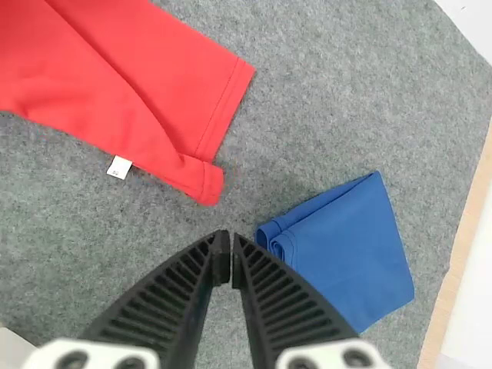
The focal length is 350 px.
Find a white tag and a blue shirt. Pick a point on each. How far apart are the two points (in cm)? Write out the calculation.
White tag: at (119, 166), depth ≈ 28.5 cm
Blue shirt: at (346, 254), depth ≈ 36.8 cm
Difference in the image plane ≈ 22.7 cm
Depth difference = 36.8 - 28.5 = 8.3 cm
Straight-line distance = sqrt(difference in the image plane^2 + depth difference^2) = sqrt(22.7^2 + 8.3^2) = 24.2 cm
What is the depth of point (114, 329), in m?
0.080
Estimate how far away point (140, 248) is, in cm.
29.2
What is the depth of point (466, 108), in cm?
48.7
